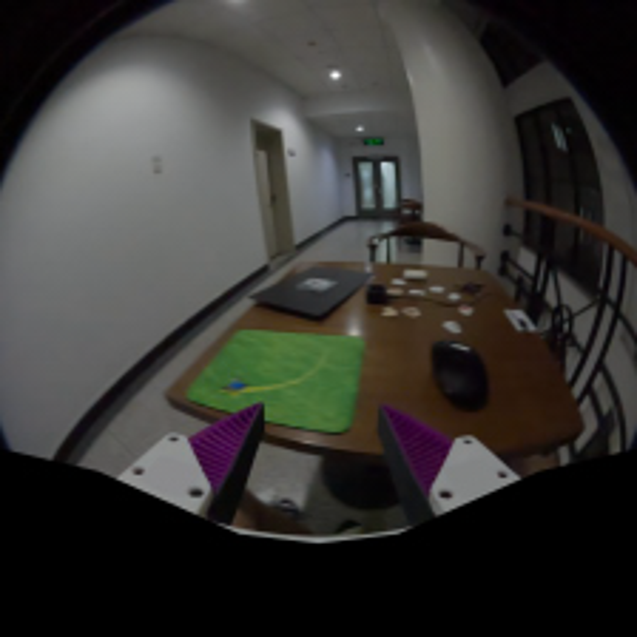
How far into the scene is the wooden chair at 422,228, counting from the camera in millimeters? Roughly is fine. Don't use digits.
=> One thousand three hundred twenty-two millimetres
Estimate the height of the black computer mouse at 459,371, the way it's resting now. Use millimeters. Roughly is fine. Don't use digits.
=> Sixty-six millimetres
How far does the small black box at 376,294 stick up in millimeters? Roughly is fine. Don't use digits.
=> Thirty-one millimetres
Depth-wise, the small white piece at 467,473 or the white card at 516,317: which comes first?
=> The small white piece
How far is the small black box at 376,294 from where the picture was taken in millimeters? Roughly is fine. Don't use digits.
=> Five hundred sixty millimetres
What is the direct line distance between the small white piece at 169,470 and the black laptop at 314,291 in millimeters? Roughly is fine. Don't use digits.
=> Five hundred eighty millimetres
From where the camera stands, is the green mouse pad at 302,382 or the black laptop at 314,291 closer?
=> The green mouse pad
